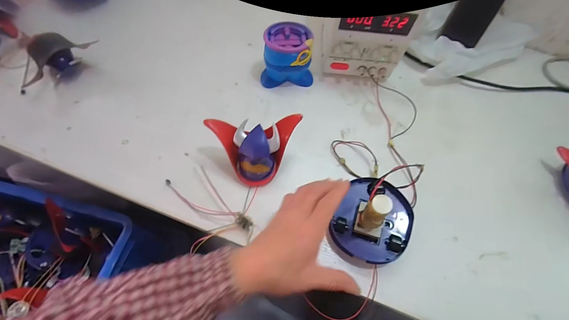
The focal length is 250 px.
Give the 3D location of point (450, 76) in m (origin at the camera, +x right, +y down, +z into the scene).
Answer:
(0.308, -0.155, 0.473)

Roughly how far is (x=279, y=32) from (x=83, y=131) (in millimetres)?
356

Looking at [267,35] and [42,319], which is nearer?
[42,319]

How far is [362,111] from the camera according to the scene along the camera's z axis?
450 mm

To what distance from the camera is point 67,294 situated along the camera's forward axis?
23.8 cm

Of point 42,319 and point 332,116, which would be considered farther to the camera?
point 332,116

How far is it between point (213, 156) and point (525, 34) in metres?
0.653

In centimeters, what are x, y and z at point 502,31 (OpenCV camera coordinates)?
(43.5, -25.7, 51.0)

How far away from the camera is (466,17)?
49.1cm

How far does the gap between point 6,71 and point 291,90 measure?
19.50 inches

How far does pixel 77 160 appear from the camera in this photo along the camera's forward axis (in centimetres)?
38.2

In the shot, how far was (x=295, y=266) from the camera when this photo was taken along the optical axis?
251mm

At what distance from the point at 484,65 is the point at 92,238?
2.777 feet

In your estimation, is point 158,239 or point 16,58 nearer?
point 16,58

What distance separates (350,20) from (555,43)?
47.9 centimetres

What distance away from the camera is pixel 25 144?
388 millimetres

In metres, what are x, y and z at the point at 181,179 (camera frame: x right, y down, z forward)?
(-0.152, 0.029, 0.377)

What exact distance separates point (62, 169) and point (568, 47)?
0.955 meters

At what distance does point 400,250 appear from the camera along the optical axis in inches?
12.56

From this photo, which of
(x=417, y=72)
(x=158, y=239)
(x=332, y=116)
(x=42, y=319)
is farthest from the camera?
(x=158, y=239)

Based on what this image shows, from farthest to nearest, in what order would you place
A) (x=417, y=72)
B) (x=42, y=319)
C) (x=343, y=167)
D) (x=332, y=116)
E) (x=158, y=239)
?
(x=158, y=239) → (x=417, y=72) → (x=332, y=116) → (x=343, y=167) → (x=42, y=319)

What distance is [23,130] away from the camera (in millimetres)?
397

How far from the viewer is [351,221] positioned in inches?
13.66
